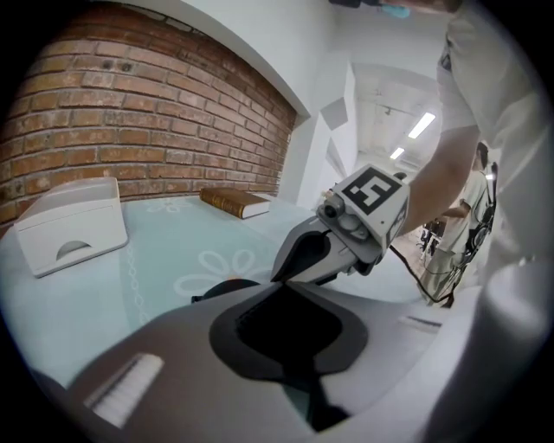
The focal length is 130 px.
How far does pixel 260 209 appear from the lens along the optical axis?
444 millimetres

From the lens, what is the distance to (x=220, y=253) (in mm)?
216

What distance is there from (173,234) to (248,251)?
0.515ft

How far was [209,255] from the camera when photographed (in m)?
0.203

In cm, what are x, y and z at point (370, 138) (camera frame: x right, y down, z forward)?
(302.8, -273.4, 339.9)

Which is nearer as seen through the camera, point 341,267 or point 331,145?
point 341,267

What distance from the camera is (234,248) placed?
0.240 meters

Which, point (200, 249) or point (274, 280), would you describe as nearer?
point (274, 280)

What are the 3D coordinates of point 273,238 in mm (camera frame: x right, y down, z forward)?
(-12, 46, 320)

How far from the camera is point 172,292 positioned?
12.0cm

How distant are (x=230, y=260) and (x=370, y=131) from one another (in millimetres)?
4831

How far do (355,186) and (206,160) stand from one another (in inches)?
23.56

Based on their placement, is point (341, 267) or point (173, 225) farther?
point (173, 225)

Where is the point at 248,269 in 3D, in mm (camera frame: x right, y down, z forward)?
(-49, 80, 200)

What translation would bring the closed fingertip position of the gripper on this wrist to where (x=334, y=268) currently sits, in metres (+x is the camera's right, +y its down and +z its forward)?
(0.053, 0.001, 0.023)

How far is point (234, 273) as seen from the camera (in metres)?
0.184

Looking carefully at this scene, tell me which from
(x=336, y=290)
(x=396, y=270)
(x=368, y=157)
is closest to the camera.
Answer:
(x=336, y=290)

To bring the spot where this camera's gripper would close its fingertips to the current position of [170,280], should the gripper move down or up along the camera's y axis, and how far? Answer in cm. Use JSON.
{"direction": "down", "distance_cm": 2.7}

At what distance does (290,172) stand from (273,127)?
1.200 ft

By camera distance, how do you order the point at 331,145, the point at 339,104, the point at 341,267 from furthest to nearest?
1. the point at 331,145
2. the point at 339,104
3. the point at 341,267

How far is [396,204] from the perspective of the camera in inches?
4.06

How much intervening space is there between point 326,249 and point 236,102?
0.740m

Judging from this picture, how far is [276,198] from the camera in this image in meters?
0.792

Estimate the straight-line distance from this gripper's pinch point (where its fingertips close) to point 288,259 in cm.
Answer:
5.4

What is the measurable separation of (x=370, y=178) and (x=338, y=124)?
1.313 meters

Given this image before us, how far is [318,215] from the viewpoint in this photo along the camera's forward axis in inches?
7.45

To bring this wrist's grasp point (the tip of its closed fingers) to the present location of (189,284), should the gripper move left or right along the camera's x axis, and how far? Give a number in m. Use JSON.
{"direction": "left", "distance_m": 0.126}
